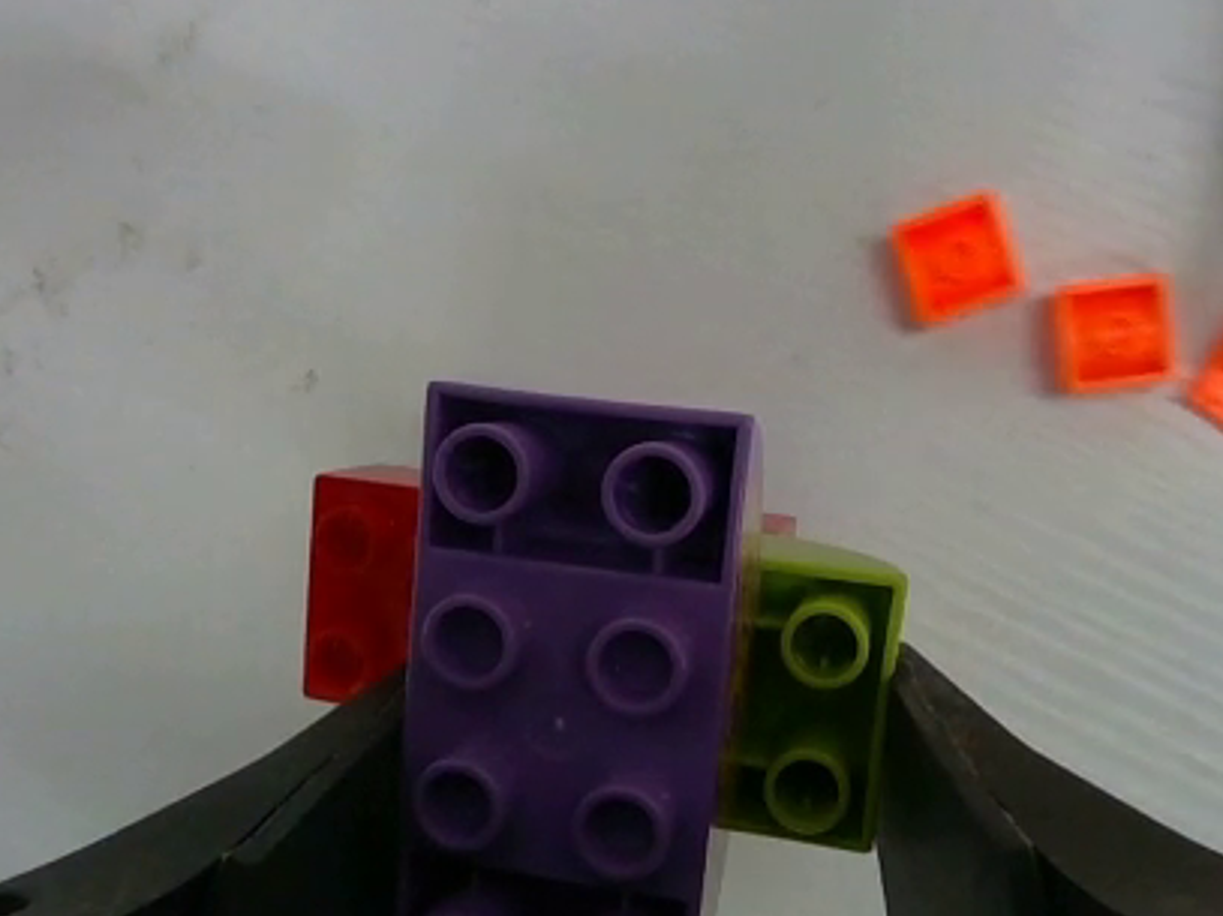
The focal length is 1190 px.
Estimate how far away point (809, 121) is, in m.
0.19
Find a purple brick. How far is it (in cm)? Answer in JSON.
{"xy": [569, 740], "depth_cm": 11.0}
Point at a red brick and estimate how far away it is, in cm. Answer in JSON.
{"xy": [359, 581], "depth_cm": 15.1}
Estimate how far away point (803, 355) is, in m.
0.19
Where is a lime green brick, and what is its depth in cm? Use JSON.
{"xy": [809, 701], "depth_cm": 12.9}
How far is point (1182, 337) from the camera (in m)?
0.18
